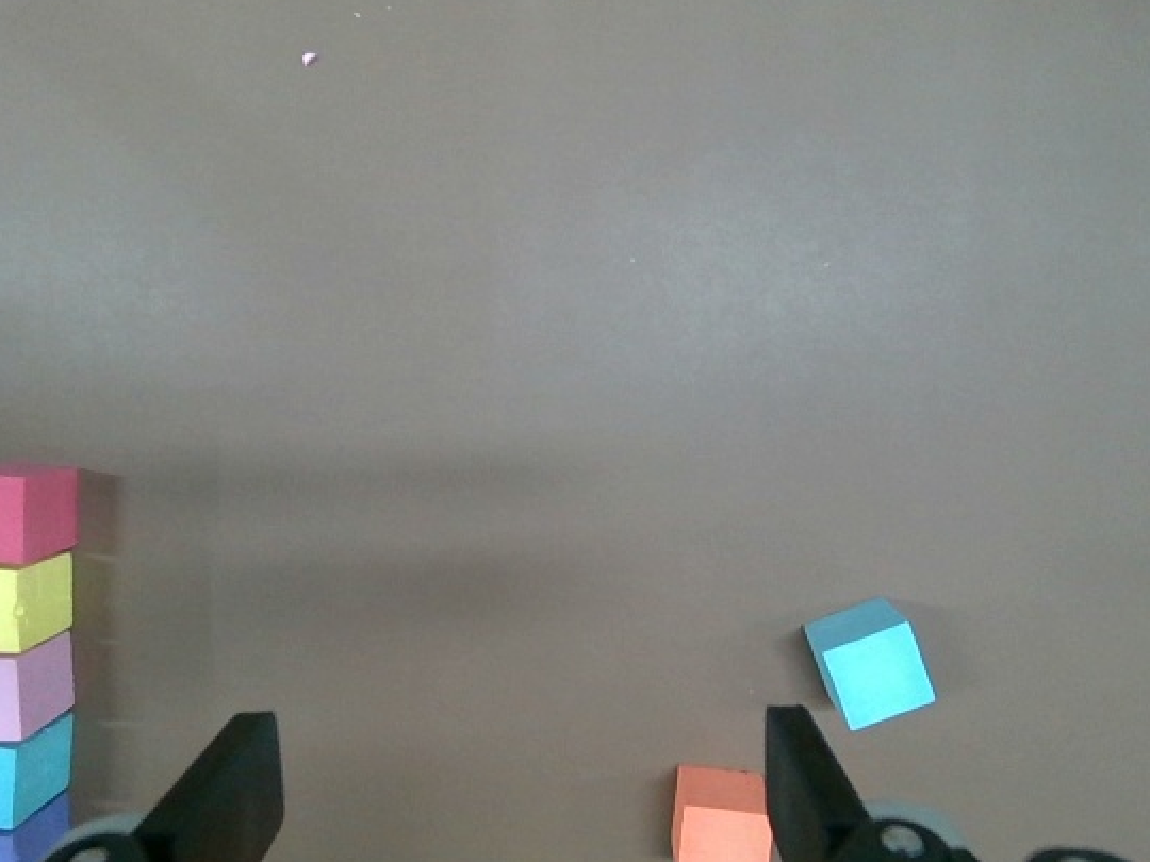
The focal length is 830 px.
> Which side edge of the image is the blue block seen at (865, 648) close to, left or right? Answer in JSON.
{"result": "right"}
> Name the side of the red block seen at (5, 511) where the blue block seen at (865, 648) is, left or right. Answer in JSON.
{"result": "right"}
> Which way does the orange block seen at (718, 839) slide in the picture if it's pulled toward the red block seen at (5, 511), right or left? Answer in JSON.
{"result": "left"}
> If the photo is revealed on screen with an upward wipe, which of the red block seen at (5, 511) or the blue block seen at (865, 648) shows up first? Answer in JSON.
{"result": "the blue block"}
